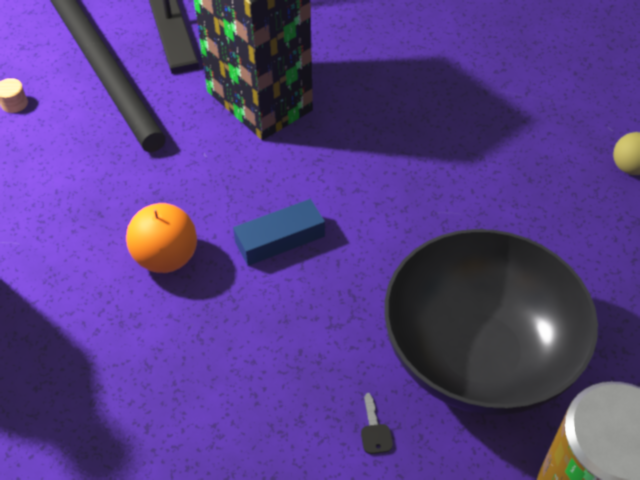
I want to know how far the block located at (279, 232) is from the cylinder located at (12, 96). In cm, please. About 32.0 cm
When you look at this picture and think about how far things are from the camera, which would you say is nearer, the bowl located at (490, 321) or the point at (557, 80)? The bowl located at (490, 321)
Is the key located at (375, 431) farther from the camera than the cylinder located at (12, 96)? No
Figure out the depth difference between the point at (53, 110) and the closer block located at (279, 232)
In cm, please. About 12.6 cm
is the point at (314, 41) more distant from the lens than the point at (490, 325) Yes
From the camera, how far is the point at (230, 146) (cm)? About 87.0 cm
Guess how far the point at (519, 46) is from the lens. In cm, please. About 95.6 cm
please estimate depth for the point at (37, 250)
In cm, please. About 79.5 cm
